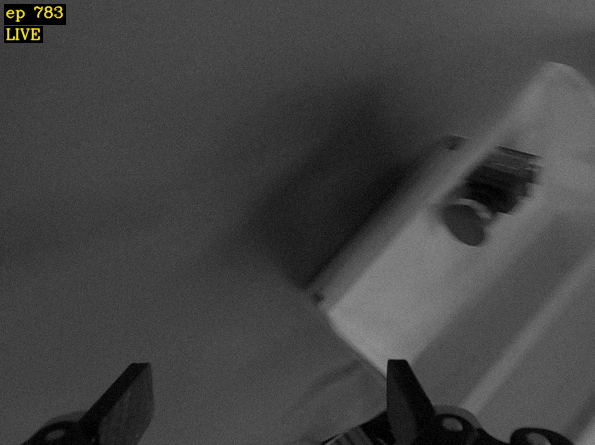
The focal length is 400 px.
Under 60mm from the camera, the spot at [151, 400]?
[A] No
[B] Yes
[A]
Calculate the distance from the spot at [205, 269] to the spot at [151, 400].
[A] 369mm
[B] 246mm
[B]
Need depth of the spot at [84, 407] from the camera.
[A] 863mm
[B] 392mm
[B]
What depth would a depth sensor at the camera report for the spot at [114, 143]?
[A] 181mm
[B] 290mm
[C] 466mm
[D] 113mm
[B]
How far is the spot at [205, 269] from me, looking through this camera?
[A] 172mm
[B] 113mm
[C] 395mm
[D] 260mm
[C]
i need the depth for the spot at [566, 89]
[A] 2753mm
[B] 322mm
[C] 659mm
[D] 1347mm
[B]
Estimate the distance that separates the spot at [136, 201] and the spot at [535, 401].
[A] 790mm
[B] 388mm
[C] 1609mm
[B]
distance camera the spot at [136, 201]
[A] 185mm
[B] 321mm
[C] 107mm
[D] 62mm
[B]
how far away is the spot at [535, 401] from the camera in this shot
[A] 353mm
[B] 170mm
[A]
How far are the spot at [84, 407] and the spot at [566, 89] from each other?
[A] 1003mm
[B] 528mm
[B]
